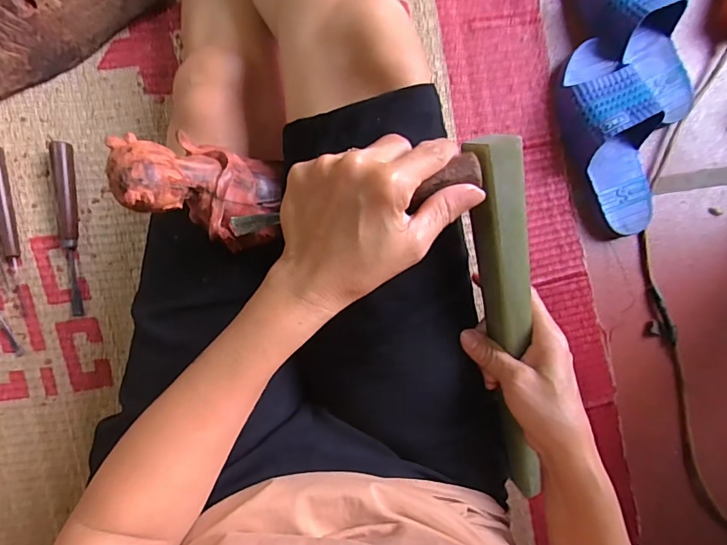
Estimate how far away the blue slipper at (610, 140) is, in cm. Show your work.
Opposite edges: (585, 41), (642, 231)
True size across the view ~ 22.7 cm
Size in pixels = sqrt((642 - 585)**2 + (231 - 41)**2) = 198 px
Focal length ~ 440 px
Depth = focal length * true size / size in pixels = 440 * 22.7 / 198 = 50.4 cm
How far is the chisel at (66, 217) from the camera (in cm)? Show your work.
Opposite edges: (60, 140), (76, 316)
True size across the view ~ 18.2 cm
Size in pixels = sqrt((76 - 60)**2 + (316 - 140)**2) = 177 px
Depth = focal length * true size / size in pixels = 440 * 18.2 / 177 = 45.2 cm
